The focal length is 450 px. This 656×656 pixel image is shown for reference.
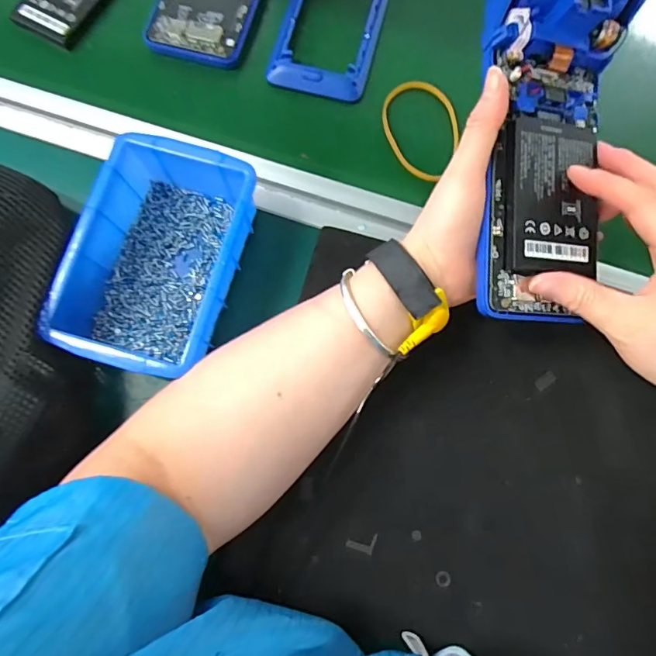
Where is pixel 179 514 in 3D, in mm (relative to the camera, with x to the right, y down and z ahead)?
(-76, 96, 229)

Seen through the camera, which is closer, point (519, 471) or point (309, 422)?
point (309, 422)

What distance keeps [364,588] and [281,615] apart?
3.08 inches

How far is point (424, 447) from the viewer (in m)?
0.306

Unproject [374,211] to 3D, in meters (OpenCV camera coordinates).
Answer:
(0.036, -0.090, 0.346)

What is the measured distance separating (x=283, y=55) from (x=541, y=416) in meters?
0.344

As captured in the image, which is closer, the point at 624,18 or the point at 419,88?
the point at 624,18

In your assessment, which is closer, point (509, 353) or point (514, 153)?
point (514, 153)

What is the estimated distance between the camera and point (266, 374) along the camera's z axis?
0.250 m

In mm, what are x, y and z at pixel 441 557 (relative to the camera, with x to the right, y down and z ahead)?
(73, 148, 288)

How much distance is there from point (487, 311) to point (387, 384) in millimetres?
85

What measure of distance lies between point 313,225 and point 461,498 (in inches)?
8.62

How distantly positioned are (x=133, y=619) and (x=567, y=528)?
25.9 cm

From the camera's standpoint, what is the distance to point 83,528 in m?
0.194

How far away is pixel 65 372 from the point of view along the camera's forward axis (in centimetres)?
29.4

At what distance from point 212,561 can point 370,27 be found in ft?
1.390

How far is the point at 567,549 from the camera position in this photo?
288 millimetres

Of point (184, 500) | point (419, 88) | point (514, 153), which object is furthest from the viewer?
point (419, 88)

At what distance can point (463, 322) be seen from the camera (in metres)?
0.312

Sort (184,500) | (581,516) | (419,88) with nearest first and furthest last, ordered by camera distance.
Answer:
(184,500) < (581,516) < (419,88)

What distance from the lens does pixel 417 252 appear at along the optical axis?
0.271 metres

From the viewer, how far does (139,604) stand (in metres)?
0.186

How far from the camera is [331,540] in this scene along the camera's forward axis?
0.287 m
